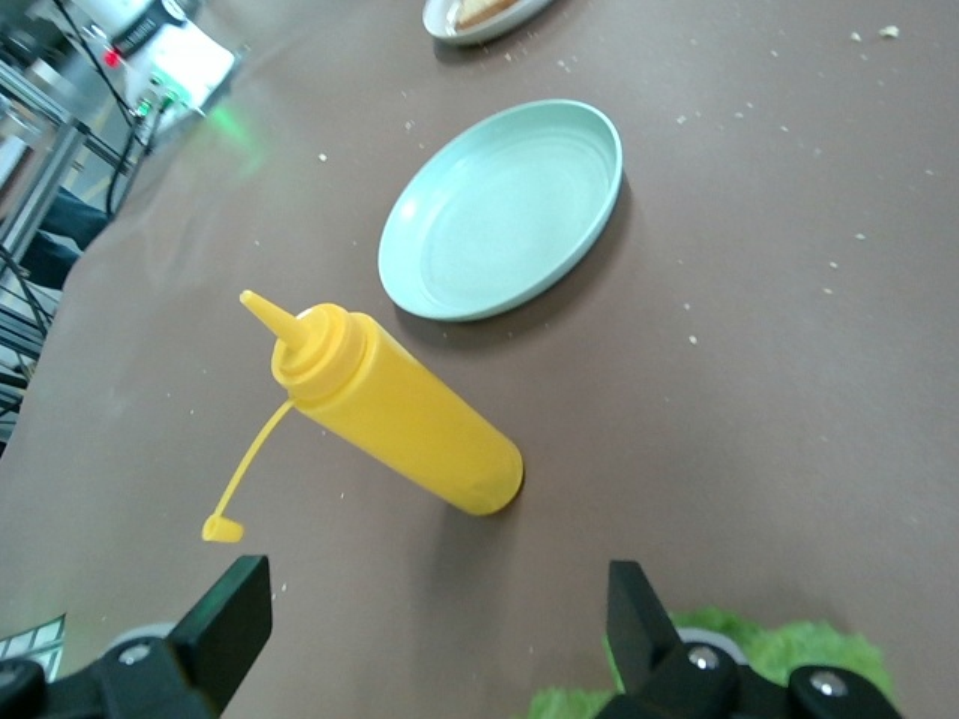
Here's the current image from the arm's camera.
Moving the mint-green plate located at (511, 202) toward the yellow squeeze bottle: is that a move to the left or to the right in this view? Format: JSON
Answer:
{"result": "left"}
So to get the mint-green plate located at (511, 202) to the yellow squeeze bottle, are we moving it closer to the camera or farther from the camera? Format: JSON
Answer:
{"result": "closer"}
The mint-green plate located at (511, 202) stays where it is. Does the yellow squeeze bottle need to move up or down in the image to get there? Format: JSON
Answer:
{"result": "up"}
